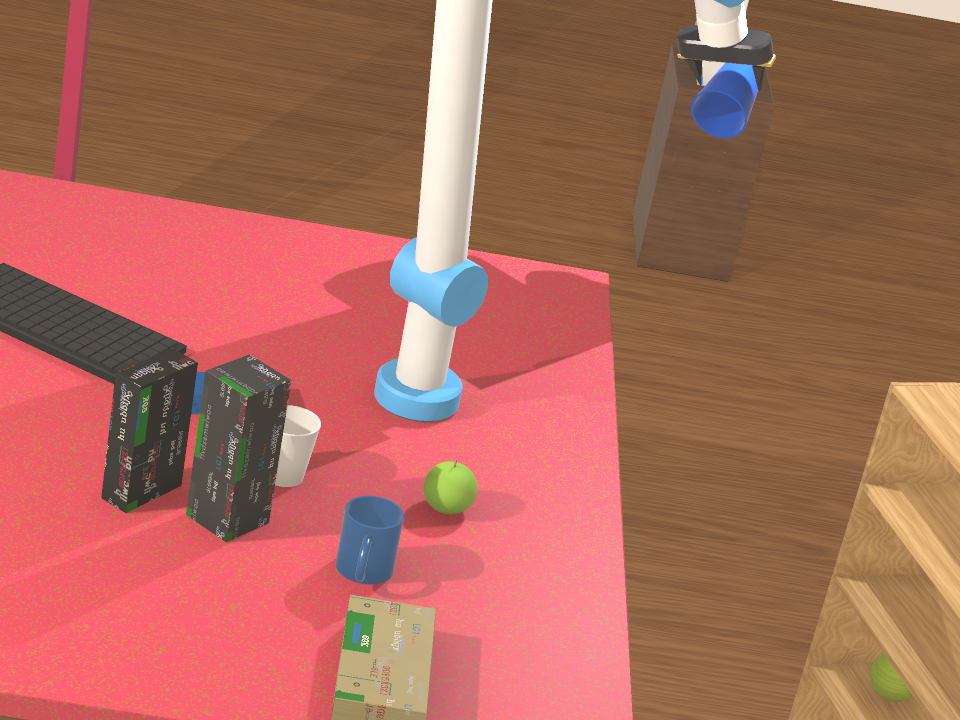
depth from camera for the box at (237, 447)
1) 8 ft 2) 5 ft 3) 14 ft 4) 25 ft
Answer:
1)
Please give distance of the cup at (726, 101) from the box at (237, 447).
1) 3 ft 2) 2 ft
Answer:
1)
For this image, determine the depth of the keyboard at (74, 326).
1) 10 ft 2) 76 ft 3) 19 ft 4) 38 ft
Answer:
1)
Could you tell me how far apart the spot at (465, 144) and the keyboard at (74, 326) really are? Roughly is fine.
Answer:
2 ft
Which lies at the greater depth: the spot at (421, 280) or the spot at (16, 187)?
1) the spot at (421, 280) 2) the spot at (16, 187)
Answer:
2)
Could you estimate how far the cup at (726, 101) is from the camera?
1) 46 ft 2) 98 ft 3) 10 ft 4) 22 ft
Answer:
3)
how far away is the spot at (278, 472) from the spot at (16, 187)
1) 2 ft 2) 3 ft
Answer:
2)
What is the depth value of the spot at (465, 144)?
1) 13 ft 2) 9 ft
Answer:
2)
